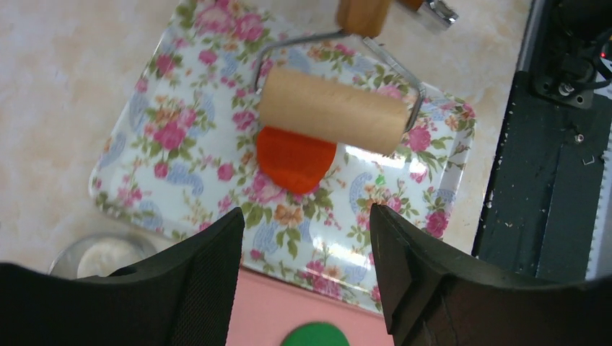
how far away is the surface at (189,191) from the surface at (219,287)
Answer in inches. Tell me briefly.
The surface at (189,191) lies at a distance from the surface at (219,287) of about 7 in.

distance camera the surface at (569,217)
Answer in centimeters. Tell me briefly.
The depth of the surface at (569,217) is 31 cm.

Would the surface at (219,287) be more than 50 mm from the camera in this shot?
yep

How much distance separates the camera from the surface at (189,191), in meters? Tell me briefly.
The surface at (189,191) is at a depth of 0.27 m.

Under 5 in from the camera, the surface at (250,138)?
nope

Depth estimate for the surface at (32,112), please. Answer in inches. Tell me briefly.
The surface at (32,112) appears at a camera distance of 10 in.

